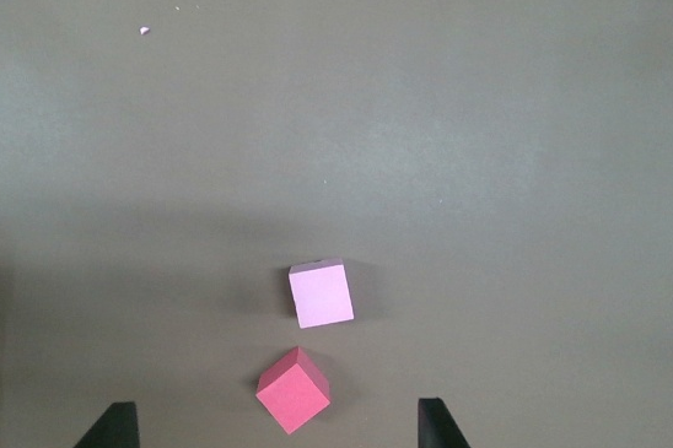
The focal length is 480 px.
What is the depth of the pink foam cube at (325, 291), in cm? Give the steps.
True span ~ 5.9 cm
Opposite edges: (294, 298), (348, 287)
Span in pixels = sqrt((348 - 294)**2 + (298 - 287)**2) = 55 px
Distance = focal length * true span / span in pixels = 480 * 5.9 / 55 = 51.5 cm
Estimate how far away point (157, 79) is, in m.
0.546
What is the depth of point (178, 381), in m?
0.581
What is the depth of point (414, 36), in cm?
53.3
